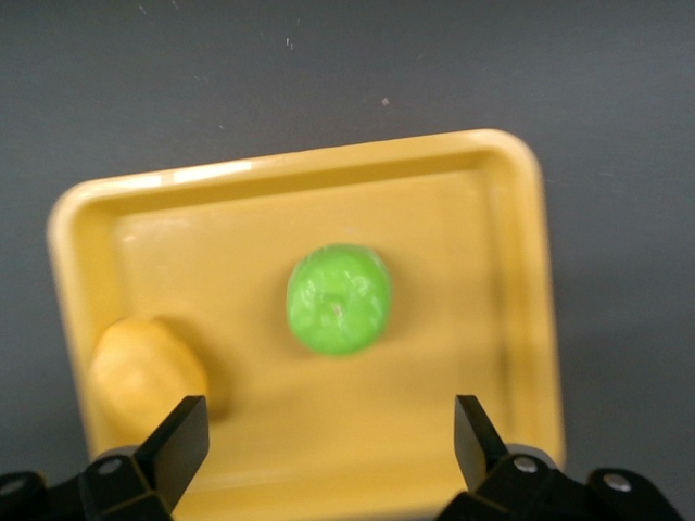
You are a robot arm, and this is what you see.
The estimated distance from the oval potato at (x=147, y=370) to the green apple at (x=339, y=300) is 13.7 centimetres.
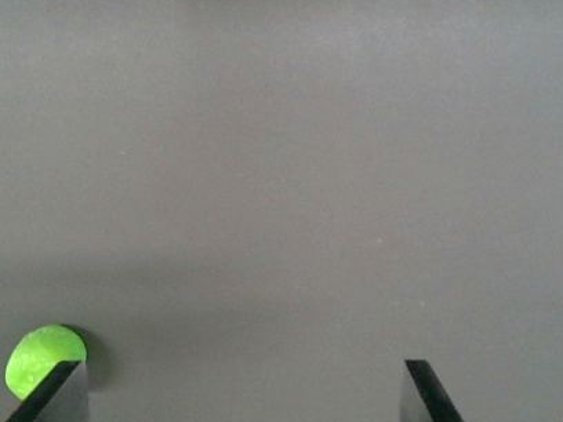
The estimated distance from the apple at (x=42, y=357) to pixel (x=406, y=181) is 42.2 centimetres.
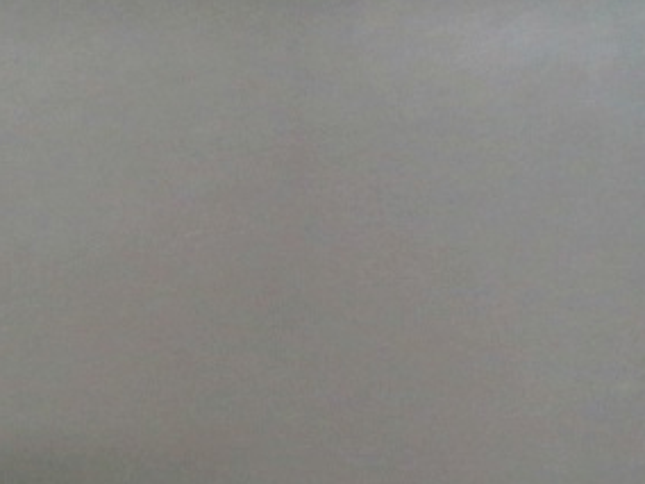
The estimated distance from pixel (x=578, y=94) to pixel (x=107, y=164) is 28.7 centimetres.
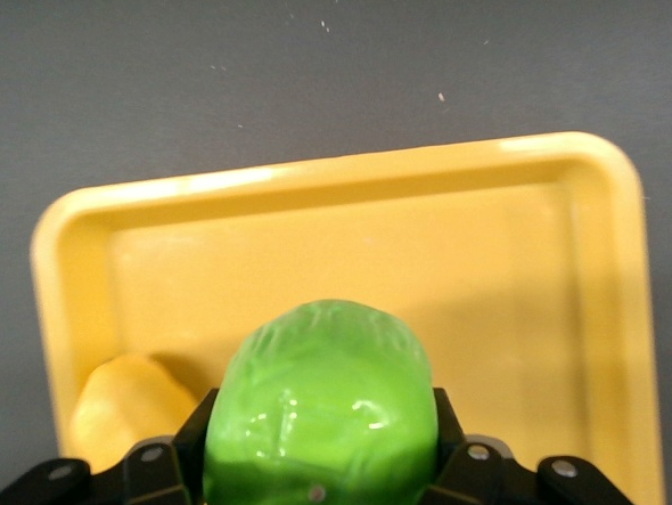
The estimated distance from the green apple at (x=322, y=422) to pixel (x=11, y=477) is 28.9 centimetres.
